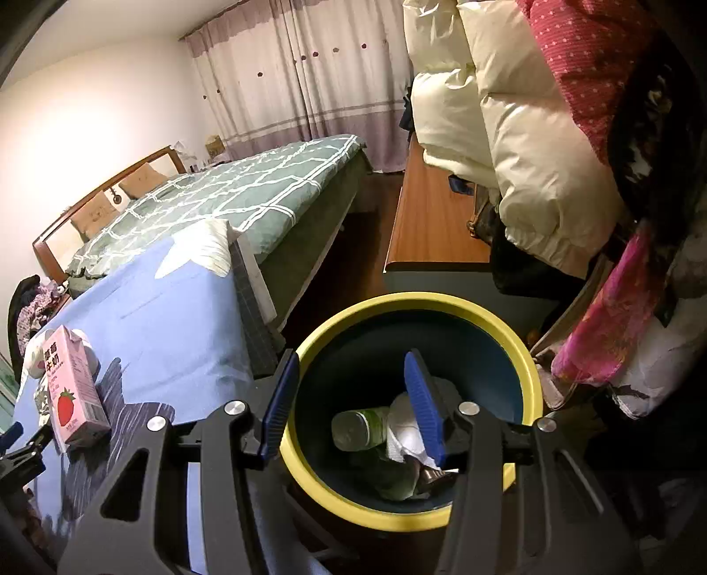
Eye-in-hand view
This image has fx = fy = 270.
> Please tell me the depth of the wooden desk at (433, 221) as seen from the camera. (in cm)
Roughly 64.5 cm
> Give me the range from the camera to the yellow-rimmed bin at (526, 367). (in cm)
Roughly 19.4 cm
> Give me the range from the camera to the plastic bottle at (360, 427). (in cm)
Roughly 28.3 cm
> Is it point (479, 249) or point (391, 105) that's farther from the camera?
Point (391, 105)
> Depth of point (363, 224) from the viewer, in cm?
Roughly 205.9 cm
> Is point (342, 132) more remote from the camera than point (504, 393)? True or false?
True
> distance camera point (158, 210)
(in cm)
Roughly 158.6 cm
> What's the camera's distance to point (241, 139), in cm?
Roughly 272.0 cm
